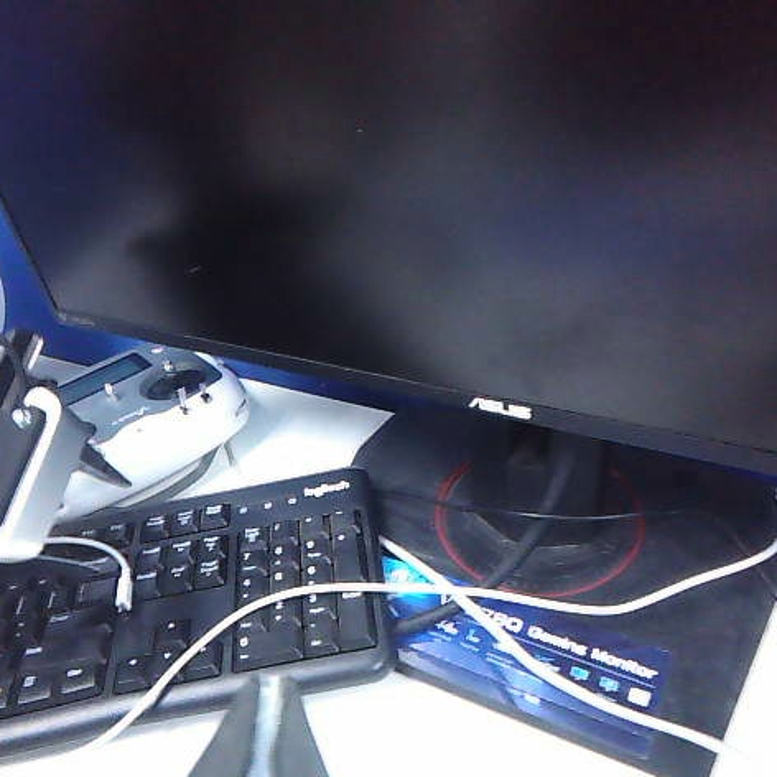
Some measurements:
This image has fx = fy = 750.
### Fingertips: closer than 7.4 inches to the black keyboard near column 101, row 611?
No.

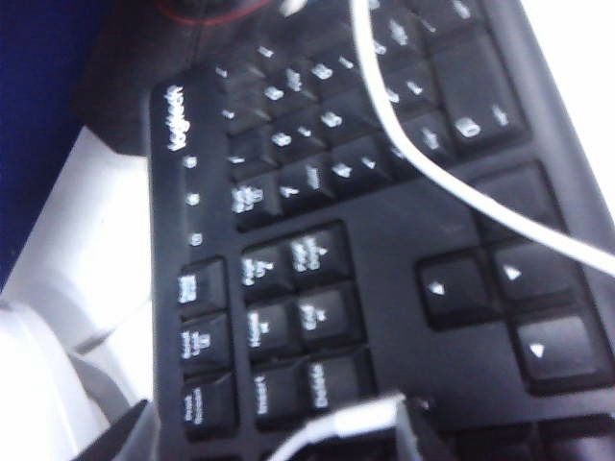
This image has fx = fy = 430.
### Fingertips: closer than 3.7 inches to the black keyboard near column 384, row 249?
Yes.

